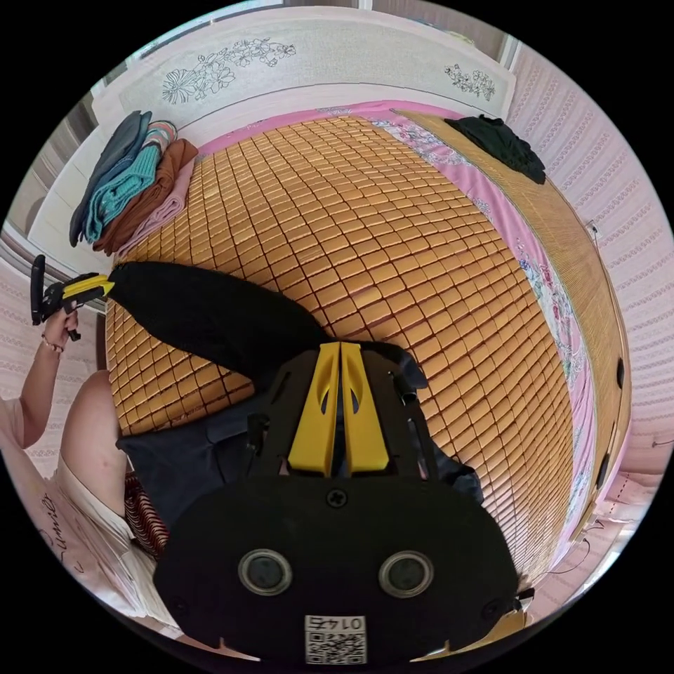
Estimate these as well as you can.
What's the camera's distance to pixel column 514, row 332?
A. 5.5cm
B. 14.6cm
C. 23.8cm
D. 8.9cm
C. 23.8cm
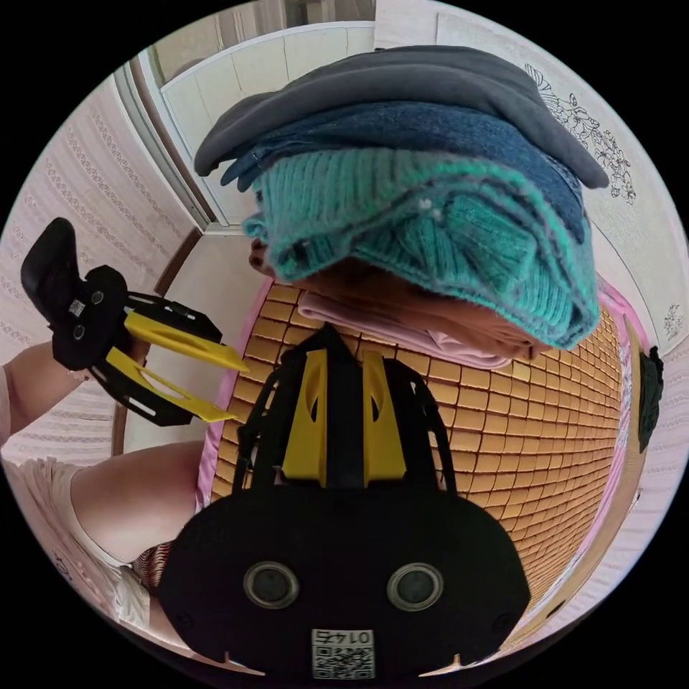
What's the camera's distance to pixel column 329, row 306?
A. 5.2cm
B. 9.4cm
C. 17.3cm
C. 17.3cm
